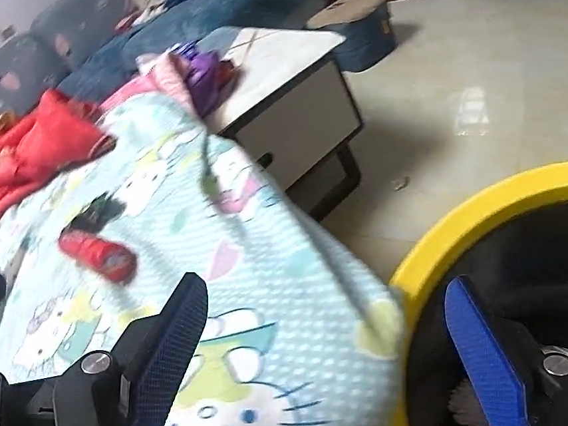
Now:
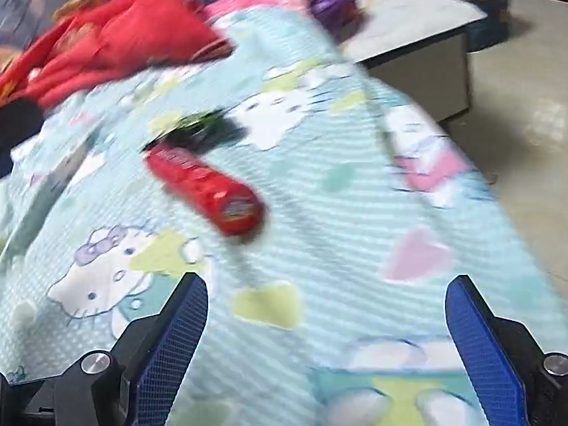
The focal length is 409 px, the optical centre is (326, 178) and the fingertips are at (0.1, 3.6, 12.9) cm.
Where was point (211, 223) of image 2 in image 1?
[104, 277]
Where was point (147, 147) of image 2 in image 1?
[60, 236]
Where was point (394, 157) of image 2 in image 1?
[219, 193]
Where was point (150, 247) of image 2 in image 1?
[72, 306]
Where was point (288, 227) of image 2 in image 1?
[149, 264]
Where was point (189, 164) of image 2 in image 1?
[81, 239]
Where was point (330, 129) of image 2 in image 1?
[176, 186]
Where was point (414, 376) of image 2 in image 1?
[220, 339]
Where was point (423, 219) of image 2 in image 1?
[229, 231]
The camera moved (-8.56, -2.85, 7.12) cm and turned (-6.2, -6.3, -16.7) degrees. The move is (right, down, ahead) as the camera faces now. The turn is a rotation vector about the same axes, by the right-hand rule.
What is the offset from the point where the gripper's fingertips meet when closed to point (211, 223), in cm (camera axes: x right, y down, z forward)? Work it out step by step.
Match in image 1: (104, 277)
Lens distortion: too large to triangulate
Depth by eye ≈ 22.4 cm
Right of the camera ≈ -6.5 cm
Down from the camera ≈ 2.6 cm
From the fingertips = (right, down, depth) - fingertips = (-6.5, 2.6, 22.4) - (0.1, 3.6, 12.9) = (-6.6, -1.0, 9.5) cm
If I closed now, would that point be between the fingertips? no
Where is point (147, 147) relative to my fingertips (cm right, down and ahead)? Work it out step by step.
Match in image 1: (60, 236)
Lens distortion: too large to triangulate
Depth by eye ≈ 28.8 cm
Right of the camera ≈ -13.5 cm
Down from the camera ≈ -2.4 cm
From the fingertips = (right, down, depth) - fingertips = (-13.5, -2.4, 28.8) - (0.1, 3.6, 12.9) = (-13.6, -6.0, 15.9) cm
If I closed now, would that point be between the fingertips? no
